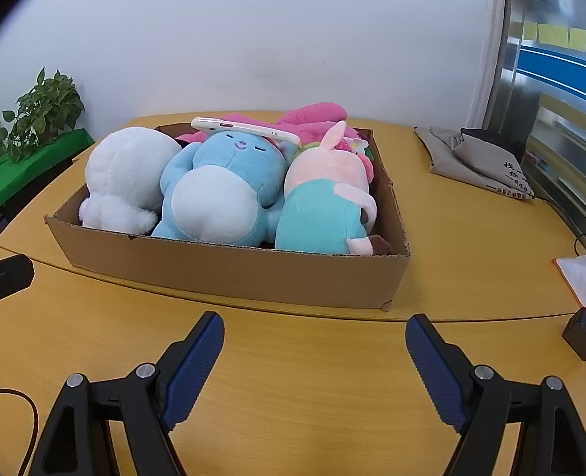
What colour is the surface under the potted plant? The surface under the plant is green.
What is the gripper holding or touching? Nothing.
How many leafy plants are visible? There is one leafy plant.
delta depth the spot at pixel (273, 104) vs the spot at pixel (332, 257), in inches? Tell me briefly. 25.8 inches more distance.
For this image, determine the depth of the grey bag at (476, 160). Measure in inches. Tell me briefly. Depth: 21.4 inches.
